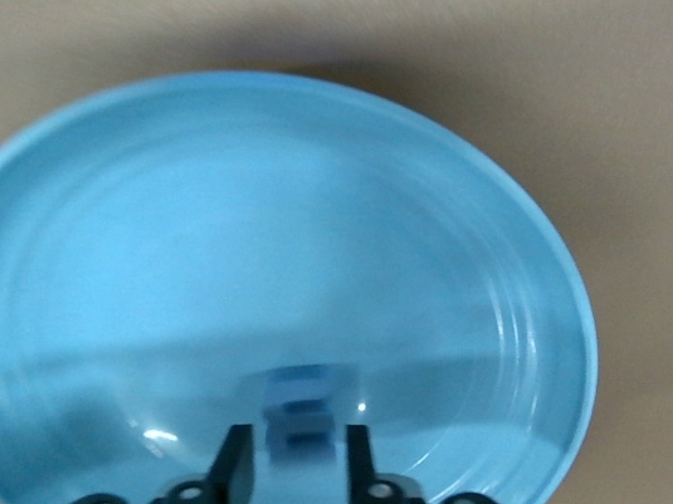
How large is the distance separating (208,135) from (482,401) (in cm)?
12.2

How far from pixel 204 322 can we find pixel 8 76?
0.086 metres

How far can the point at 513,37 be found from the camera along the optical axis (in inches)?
5.08

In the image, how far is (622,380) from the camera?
176mm

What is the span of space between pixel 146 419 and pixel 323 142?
0.377 feet

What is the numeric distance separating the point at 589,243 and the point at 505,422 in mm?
65

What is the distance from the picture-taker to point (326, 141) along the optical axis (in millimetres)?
125

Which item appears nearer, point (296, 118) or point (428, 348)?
point (296, 118)

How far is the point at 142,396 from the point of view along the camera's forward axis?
16.3cm

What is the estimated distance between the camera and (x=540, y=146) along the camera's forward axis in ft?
0.462

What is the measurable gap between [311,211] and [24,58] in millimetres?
86

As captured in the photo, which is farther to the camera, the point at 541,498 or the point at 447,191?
the point at 541,498

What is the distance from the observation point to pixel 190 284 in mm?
148

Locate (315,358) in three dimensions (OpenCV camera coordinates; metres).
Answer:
(-0.007, 0.035, 0.160)

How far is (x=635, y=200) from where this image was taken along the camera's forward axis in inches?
5.83

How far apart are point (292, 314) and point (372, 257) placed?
32 mm

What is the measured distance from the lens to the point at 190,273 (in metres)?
0.146

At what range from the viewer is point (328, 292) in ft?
0.493

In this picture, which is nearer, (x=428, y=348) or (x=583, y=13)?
(x=583, y=13)

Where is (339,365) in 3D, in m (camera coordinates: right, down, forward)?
(0.001, 0.038, 0.161)

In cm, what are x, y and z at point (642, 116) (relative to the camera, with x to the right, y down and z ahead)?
(8.6, -3.8, 13.8)
